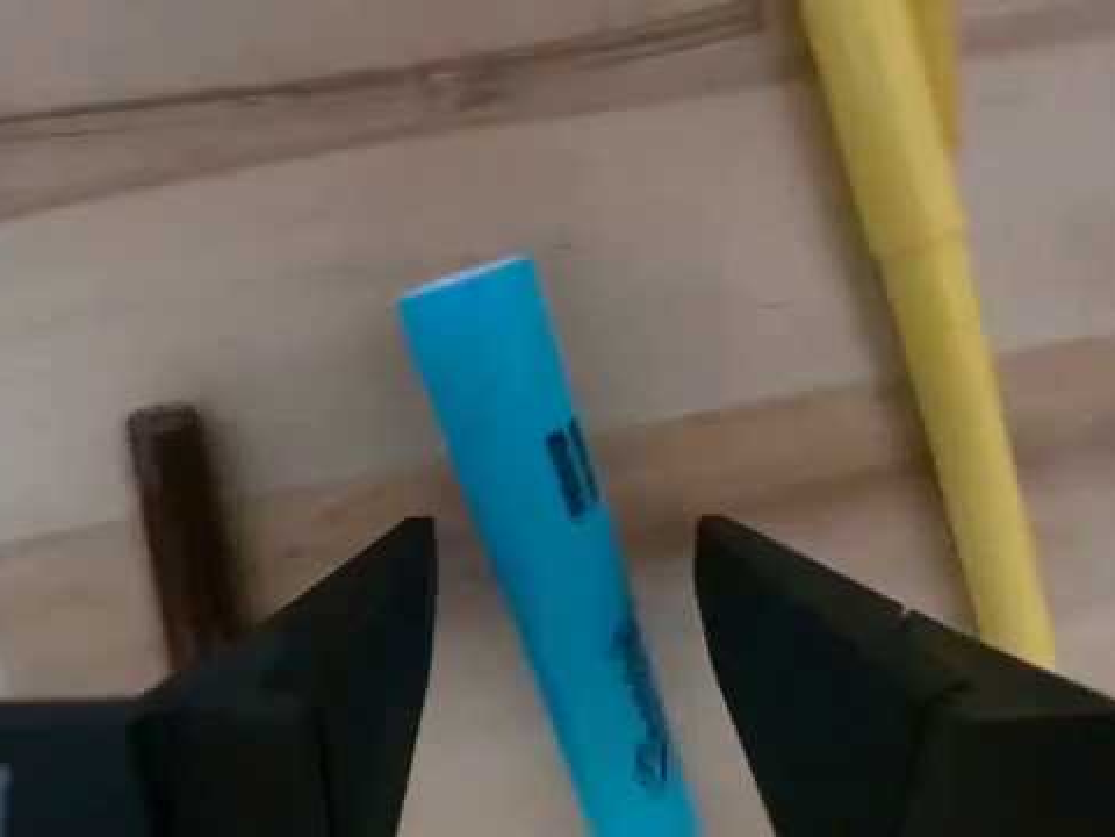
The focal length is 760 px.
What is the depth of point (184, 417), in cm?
10.1
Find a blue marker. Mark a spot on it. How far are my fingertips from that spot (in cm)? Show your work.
Where the fingertips would meet: at (573, 557), depth ~ 11.0 cm
Blue marker: at (554, 580), depth ~ 9.4 cm
Forward = object depth - fingertip depth = 9.4 - 11.0 = -1.6 cm
Right of the fingertips ~ -0.4 cm
Down from the fingertips ~ 0.0 cm
Straight-line distance = sqrt(forward**2 + right**2 + down**2) = sqrt((-1.6)**2 + (-0.4)**2 + 0.0**2) = 1.6 cm
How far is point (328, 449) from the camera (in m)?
0.11
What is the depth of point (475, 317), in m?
0.09
